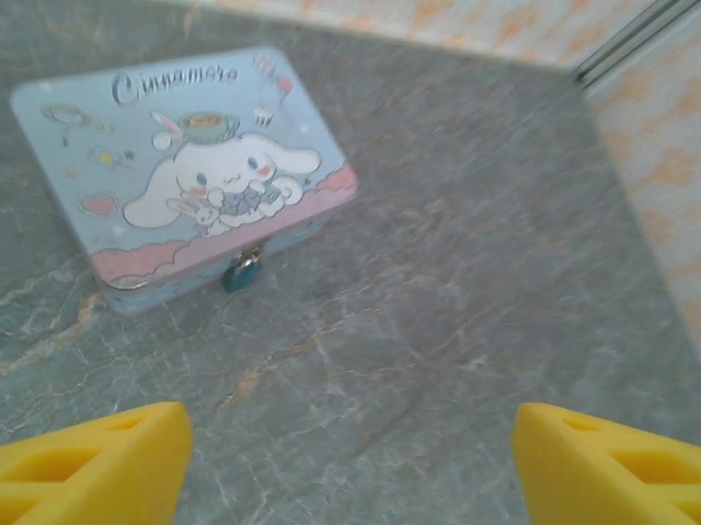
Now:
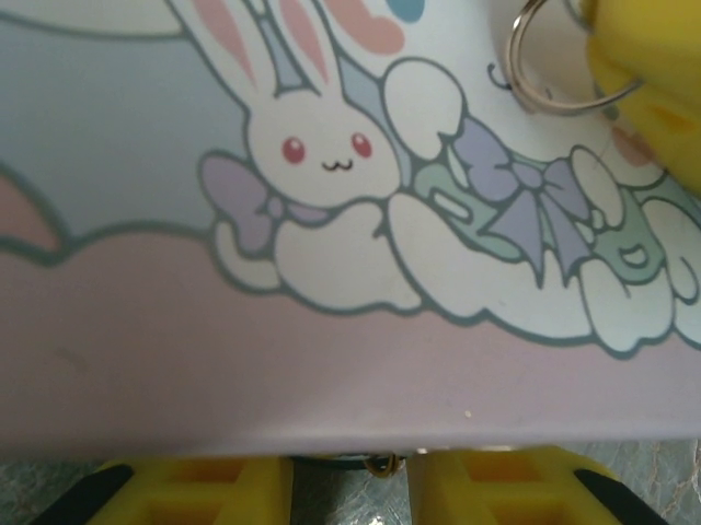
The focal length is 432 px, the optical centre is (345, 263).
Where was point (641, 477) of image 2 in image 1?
out of view
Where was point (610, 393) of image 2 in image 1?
out of view
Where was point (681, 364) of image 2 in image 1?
out of view
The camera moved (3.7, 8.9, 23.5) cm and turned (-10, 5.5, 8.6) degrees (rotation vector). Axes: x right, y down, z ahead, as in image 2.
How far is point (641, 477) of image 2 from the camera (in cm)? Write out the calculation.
Same point in image 1: out of view, so can't triangulate
Depth by eye ≈ 15.4 cm
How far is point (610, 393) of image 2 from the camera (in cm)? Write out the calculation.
Same point in image 1: out of view, so can't triangulate
Depth by eye ≈ 4.4 cm
